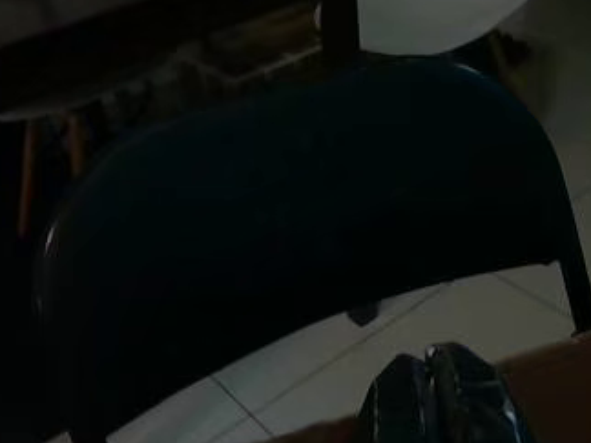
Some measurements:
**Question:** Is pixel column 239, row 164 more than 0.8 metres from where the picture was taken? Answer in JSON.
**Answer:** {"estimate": false}

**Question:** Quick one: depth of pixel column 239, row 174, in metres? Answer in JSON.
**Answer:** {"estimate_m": 0.521}

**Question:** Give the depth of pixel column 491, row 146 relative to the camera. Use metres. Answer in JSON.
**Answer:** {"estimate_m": 0.572}

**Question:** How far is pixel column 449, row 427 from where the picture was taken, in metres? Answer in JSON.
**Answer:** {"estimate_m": 0.084}

